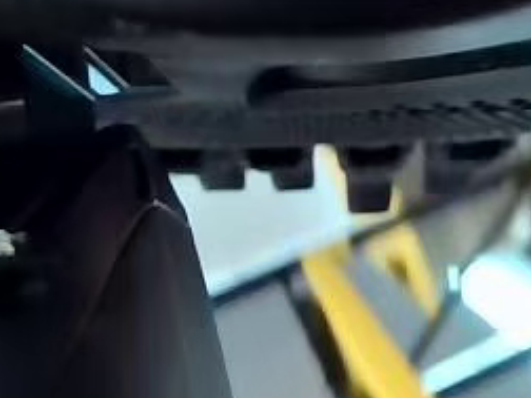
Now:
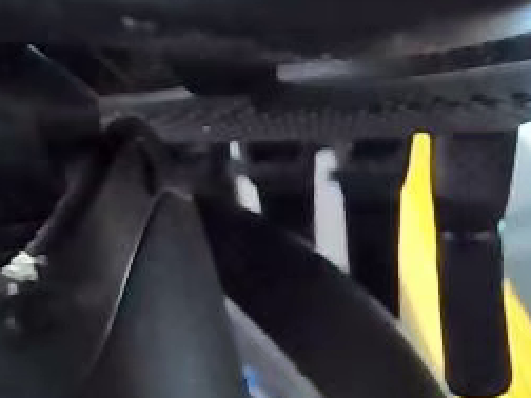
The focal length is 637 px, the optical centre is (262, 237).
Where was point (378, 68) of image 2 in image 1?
on the gripper
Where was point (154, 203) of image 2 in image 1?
on the gripper
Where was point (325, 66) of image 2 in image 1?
on the gripper
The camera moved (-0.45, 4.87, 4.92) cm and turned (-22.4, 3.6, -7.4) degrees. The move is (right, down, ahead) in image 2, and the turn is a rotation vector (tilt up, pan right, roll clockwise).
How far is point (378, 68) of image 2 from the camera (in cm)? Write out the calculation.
Match in image 1: it moves with the camera, so can't triangulate
Depth by eye ~ 6.8 cm
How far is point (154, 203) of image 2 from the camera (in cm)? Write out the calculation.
Match in image 1: it moves with the camera, so can't triangulate
Depth by eye ~ 6.9 cm
